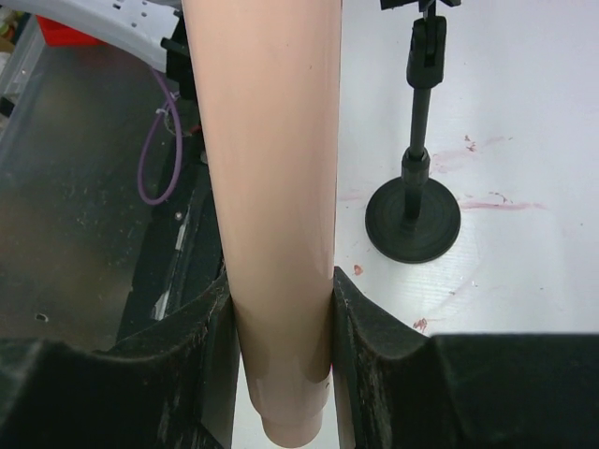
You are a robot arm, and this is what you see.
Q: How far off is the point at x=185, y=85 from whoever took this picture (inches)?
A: ~19.1 inches
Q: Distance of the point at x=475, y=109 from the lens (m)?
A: ~0.475 metres
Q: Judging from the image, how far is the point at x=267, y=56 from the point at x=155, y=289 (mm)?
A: ~479 millimetres
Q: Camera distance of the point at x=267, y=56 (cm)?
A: ~6.9 centimetres
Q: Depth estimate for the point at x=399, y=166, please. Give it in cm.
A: ~47.3 centimetres
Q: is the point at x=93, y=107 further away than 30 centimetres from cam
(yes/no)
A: Yes
